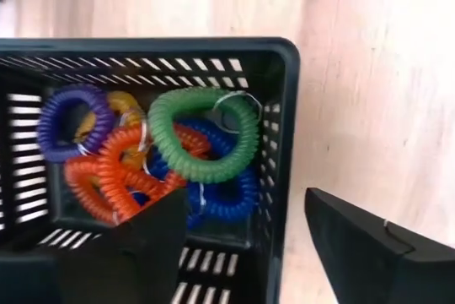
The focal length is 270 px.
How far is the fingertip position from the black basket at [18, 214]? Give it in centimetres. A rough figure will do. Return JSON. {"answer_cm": 14}
